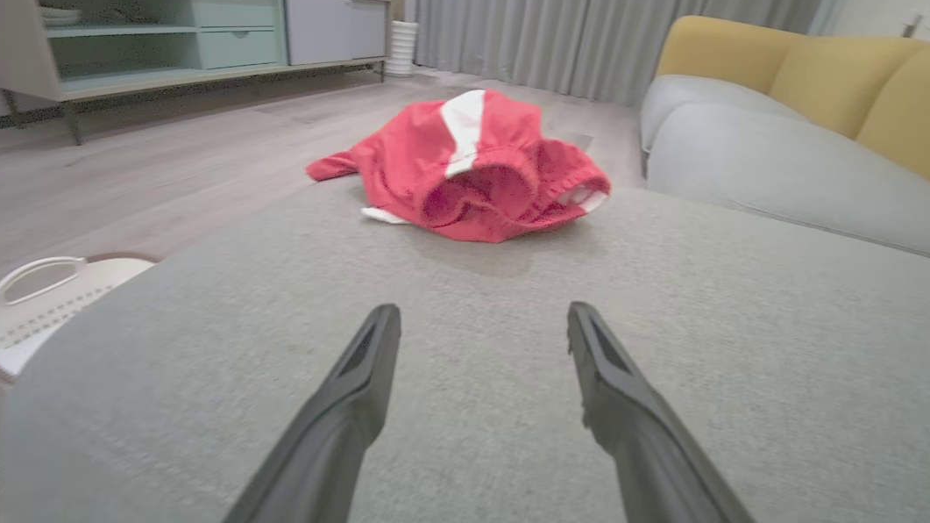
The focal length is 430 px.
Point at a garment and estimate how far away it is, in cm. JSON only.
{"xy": [473, 168], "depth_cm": 28.3}
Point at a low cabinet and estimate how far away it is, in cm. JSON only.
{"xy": [141, 27], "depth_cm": 144.5}
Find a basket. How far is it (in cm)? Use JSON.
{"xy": [36, 298], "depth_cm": 56.3}
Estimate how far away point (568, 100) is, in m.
3.372
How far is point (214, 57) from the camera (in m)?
1.712
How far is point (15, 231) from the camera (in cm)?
90.7
